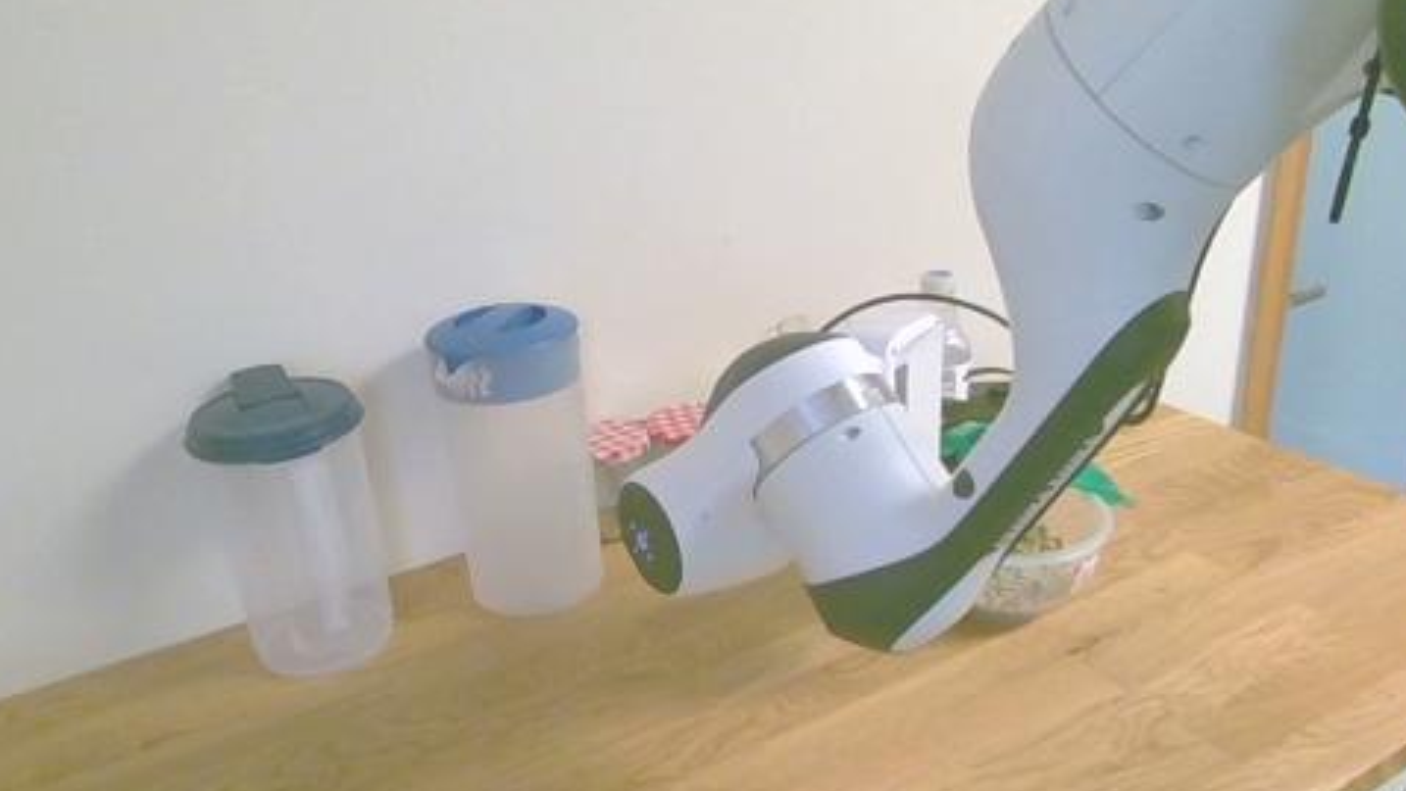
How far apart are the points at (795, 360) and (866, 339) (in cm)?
14.8
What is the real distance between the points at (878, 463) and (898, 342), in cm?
17.2
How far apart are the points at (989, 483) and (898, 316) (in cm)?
25.8
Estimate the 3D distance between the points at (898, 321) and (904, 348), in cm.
1.8
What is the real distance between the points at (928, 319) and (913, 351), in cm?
2.4
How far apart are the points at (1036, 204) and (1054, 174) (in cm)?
1.5
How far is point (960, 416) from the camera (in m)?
0.839
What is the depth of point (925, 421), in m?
0.798
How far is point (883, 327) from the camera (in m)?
0.756
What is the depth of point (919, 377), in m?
0.782
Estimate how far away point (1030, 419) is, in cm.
51.1
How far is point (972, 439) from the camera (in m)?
0.856
